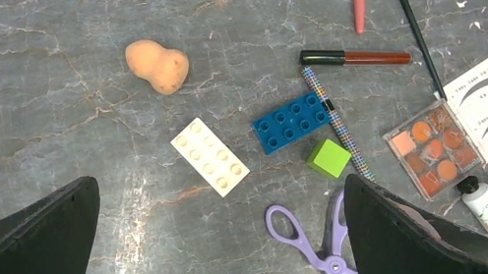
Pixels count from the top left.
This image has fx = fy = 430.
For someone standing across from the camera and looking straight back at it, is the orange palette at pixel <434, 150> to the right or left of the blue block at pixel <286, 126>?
Left.
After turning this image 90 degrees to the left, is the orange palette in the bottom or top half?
Top.
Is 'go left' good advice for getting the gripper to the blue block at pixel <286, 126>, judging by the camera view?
No.
